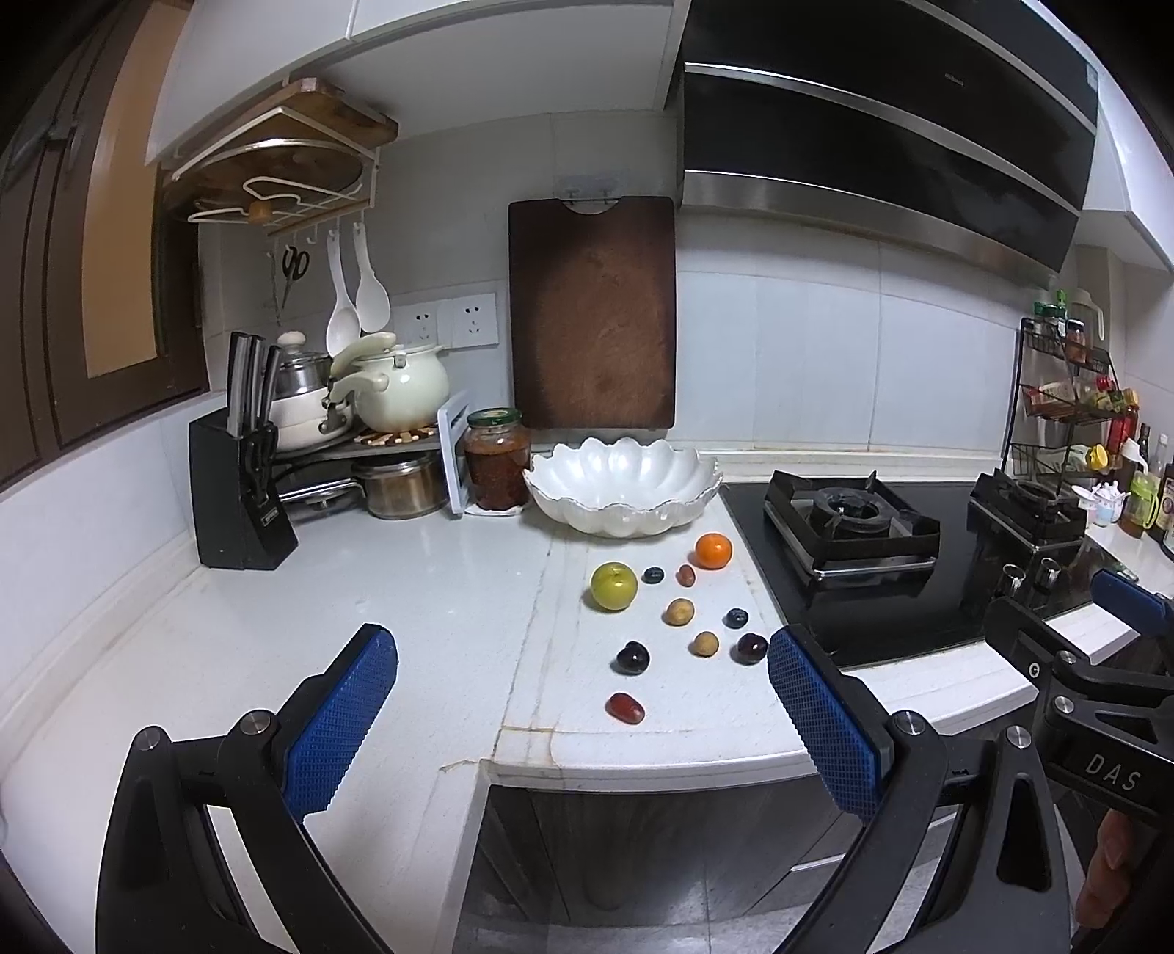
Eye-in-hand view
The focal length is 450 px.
### Working leftmost-first in the camera view, which should be grasped before the other, the jar at <497, 470> or the knife block at <239, 500>?
The knife block.

### Which half of the photo could you skip when looking for the knife block at <239, 500>, left or right?
Right.

### Moving the knife block at <239, 500> and the red date at <624, 708> only sideways so that one eclipses the other as seen from the camera, which does the eclipsing, the red date at <624, 708> or the knife block at <239, 500>?
The red date.

### A rangefinder aimed at the red date at <624, 708> accidentally measured the jar at <497, 470> instead. Is the resulting reading for the red date at <624, 708> too low or too high?
Too high.

